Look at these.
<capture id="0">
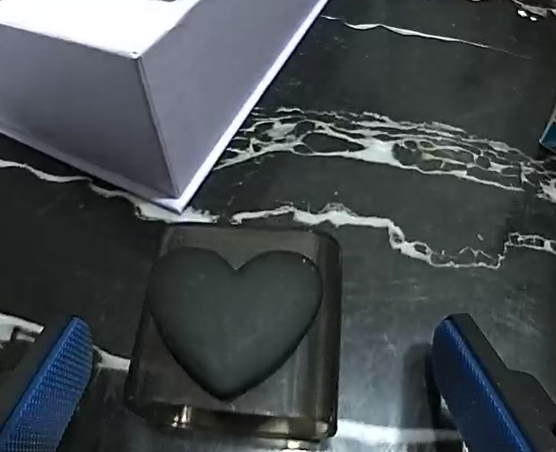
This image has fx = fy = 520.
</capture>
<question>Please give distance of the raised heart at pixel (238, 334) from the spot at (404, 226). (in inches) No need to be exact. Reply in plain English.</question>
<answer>From the raised heart at pixel (238, 334) to the spot at (404, 226) it is 3 inches.</answer>
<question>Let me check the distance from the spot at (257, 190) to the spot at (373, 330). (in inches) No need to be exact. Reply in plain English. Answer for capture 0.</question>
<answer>Between the spot at (257, 190) and the spot at (373, 330), the distance is 2 inches.</answer>
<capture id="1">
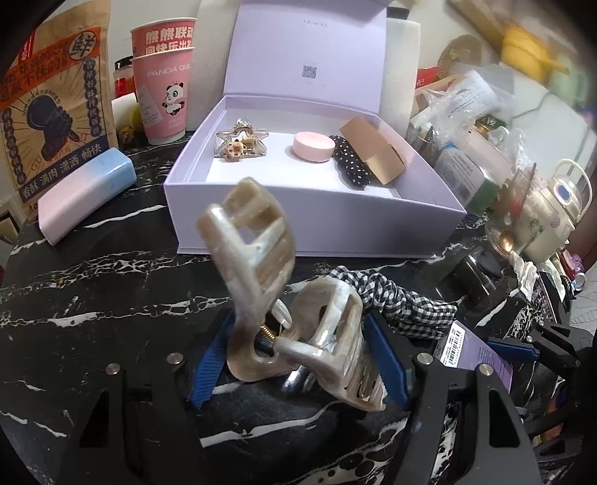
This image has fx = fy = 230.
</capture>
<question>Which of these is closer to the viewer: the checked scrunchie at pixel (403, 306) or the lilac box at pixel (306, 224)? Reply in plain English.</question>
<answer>Out of the checked scrunchie at pixel (403, 306) and the lilac box at pixel (306, 224), closest to the camera is the checked scrunchie.</answer>
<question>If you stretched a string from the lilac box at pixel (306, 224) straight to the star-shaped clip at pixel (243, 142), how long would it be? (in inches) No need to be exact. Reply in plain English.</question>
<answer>A string stretched from the lilac box at pixel (306, 224) to the star-shaped clip at pixel (243, 142) would measure 6 inches.</answer>
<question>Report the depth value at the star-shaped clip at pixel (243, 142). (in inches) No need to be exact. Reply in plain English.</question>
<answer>Measured from the camera, the star-shaped clip at pixel (243, 142) is 9 inches away.</answer>
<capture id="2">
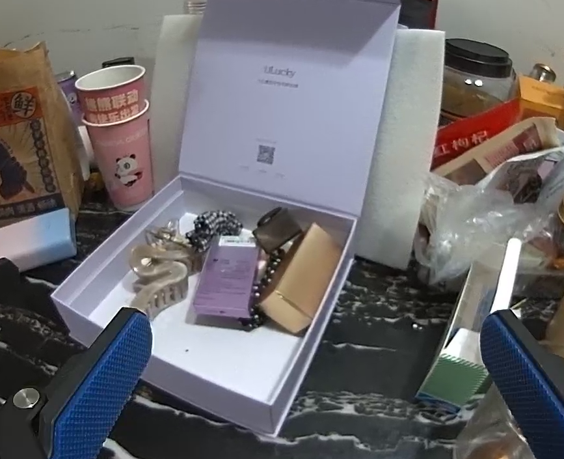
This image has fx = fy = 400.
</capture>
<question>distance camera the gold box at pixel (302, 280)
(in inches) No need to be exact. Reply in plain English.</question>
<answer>The depth at the gold box at pixel (302, 280) is 14 inches.</answer>
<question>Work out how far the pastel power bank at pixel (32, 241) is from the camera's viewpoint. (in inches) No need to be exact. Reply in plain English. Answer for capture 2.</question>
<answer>Seen from the camera, the pastel power bank at pixel (32, 241) lies at a depth of 16 inches.</answer>
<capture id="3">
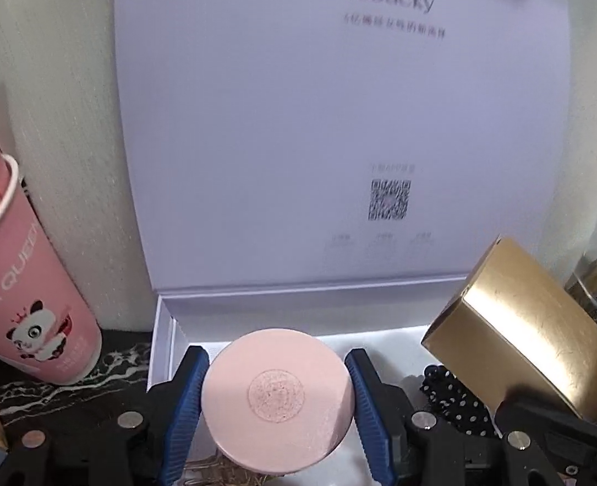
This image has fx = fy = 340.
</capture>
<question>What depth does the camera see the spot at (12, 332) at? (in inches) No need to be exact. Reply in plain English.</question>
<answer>Measured from the camera, the spot at (12, 332) is 4 inches away.</answer>
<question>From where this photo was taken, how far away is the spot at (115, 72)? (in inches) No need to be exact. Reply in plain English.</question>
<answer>From the lens, the spot at (115, 72) is about 4 inches away.</answer>
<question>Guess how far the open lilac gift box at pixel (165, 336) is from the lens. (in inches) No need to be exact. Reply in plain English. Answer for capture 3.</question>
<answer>The open lilac gift box at pixel (165, 336) lies at roughly 6 inches from the camera.</answer>
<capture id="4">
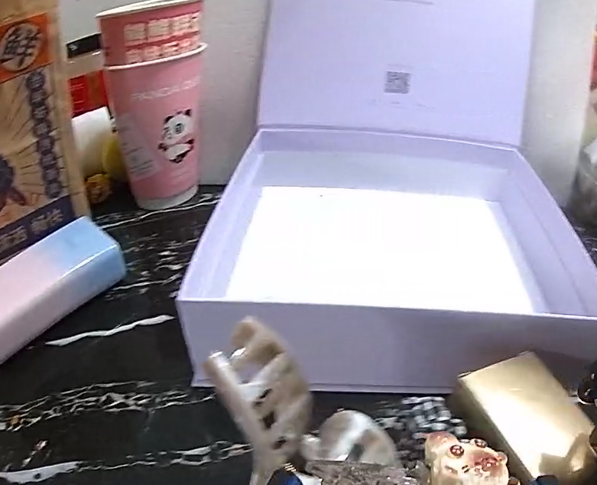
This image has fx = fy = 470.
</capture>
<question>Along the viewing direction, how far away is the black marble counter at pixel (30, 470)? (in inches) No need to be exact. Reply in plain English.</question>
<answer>Looking through the camera, the black marble counter at pixel (30, 470) is about 8 inches away.</answer>
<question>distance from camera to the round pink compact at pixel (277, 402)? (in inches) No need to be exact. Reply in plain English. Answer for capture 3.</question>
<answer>In camera coordinates, the round pink compact at pixel (277, 402) has a depth of 4 inches.</answer>
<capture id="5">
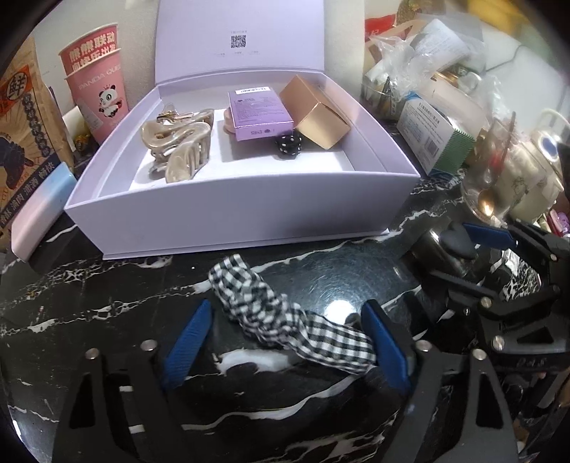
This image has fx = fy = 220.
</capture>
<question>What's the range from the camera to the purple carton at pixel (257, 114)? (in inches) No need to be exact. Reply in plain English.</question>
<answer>The purple carton at pixel (257, 114) has a depth from the camera of 7 inches.</answer>
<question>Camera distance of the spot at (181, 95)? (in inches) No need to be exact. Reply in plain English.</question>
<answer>The spot at (181, 95) sits 9 inches from the camera.</answer>
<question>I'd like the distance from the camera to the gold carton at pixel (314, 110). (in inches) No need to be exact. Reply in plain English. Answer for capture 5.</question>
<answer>In camera coordinates, the gold carton at pixel (314, 110) has a depth of 6 inches.</answer>
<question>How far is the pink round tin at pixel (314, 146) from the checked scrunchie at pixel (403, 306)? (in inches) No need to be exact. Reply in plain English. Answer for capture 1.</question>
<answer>A string stretched from the pink round tin at pixel (314, 146) to the checked scrunchie at pixel (403, 306) would measure 8 inches.</answer>
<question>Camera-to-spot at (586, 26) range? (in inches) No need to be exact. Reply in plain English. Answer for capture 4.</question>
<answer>The spot at (586, 26) appears at a camera distance of 13 inches.</answer>
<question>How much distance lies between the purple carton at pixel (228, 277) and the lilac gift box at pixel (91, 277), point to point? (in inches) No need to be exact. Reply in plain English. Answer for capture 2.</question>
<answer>The purple carton at pixel (228, 277) and the lilac gift box at pixel (91, 277) are 6 inches apart.</answer>
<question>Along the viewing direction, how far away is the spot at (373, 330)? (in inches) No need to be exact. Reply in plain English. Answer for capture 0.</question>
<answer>The distance from the camera to the spot at (373, 330) is 5 inches.</answer>
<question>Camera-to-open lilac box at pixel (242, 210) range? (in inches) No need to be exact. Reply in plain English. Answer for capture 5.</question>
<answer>The open lilac box at pixel (242, 210) lies at roughly 4 inches from the camera.</answer>
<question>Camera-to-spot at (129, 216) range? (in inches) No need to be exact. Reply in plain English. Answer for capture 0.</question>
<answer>The camera is separated from the spot at (129, 216) by 6 inches.</answer>
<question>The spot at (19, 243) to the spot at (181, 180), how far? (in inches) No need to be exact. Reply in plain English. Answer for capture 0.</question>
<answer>Measured in 3D, the distance from the spot at (19, 243) to the spot at (181, 180) is 2 inches.</answer>
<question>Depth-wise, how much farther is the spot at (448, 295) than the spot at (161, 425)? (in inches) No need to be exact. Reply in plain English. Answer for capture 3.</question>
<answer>The depth gap between the spot at (161, 425) and the farther spot at (448, 295) is 5 inches.</answer>
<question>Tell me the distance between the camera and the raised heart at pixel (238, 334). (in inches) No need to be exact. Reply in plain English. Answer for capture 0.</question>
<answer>Judging by eye, the raised heart at pixel (238, 334) is 4 inches from the camera.</answer>
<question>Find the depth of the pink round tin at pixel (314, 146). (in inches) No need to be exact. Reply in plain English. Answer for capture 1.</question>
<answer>Judging by eye, the pink round tin at pixel (314, 146) is 9 inches from the camera.</answer>
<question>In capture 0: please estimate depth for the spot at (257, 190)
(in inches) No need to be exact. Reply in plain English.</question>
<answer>The z-distance from the camera to the spot at (257, 190) is 6 inches.</answer>
